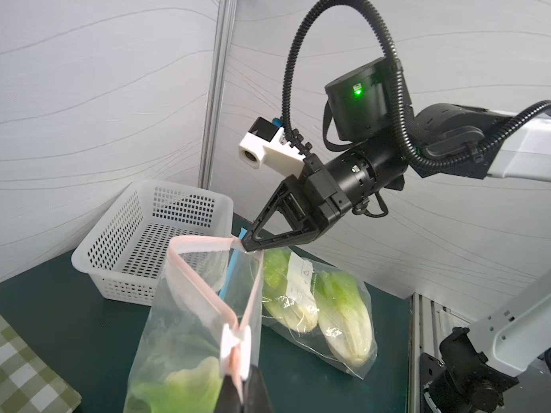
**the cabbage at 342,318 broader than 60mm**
Yes

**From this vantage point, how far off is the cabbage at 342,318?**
499mm

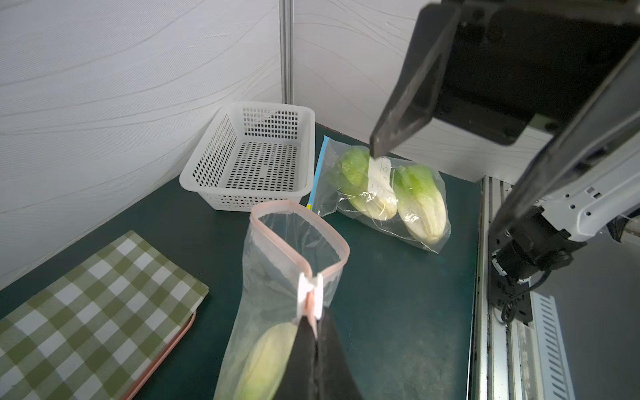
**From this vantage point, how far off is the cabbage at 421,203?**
473mm

